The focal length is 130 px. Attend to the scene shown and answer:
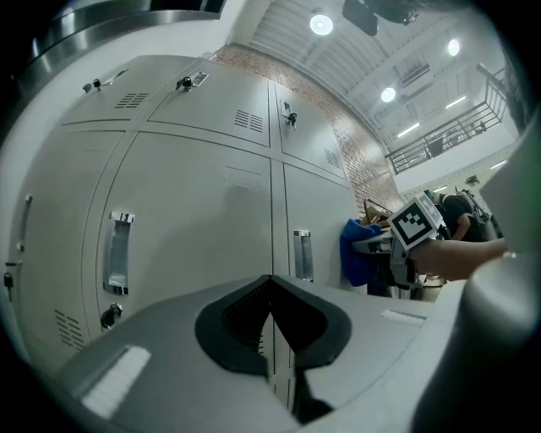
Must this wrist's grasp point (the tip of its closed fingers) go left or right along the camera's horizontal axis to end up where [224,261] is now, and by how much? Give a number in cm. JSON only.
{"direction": "left", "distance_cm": 7.1}

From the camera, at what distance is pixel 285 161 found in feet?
0.893

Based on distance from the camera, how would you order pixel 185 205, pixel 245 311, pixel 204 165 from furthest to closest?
pixel 204 165
pixel 185 205
pixel 245 311

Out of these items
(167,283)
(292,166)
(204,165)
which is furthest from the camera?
(292,166)

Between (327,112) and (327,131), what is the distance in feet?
9.511

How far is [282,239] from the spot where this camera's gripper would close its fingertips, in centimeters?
10.7

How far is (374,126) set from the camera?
3.499m

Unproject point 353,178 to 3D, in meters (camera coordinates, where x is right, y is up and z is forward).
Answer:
(1.313, 0.579, 1.765)

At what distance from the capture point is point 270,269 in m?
0.191

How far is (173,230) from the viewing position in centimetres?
14.4

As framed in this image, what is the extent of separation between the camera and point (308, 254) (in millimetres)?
232

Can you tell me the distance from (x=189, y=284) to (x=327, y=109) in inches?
148.55

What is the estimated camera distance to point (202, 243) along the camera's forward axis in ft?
0.518

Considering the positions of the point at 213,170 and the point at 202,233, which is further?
the point at 213,170

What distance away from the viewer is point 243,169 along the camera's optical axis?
0.714 ft

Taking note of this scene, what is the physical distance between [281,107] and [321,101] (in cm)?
348.3

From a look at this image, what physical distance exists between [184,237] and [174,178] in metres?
0.090

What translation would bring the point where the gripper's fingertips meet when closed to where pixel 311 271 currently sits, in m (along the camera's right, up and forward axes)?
(0.070, -0.053, 0.116)

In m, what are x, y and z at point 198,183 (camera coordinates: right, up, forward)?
(-0.109, 0.048, 0.175)

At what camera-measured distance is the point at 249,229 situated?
19.4 cm

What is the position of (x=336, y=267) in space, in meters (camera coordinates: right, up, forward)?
(0.151, -0.119, 0.260)

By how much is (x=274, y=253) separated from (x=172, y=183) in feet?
0.621

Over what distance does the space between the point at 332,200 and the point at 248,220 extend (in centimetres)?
23.8

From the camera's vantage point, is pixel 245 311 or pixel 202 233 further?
pixel 202 233

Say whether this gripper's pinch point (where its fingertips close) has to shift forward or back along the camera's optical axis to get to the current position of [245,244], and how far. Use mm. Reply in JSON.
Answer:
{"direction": "forward", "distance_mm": 75}

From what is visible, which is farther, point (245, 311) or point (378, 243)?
point (378, 243)

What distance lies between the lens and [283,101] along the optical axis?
0.371 metres
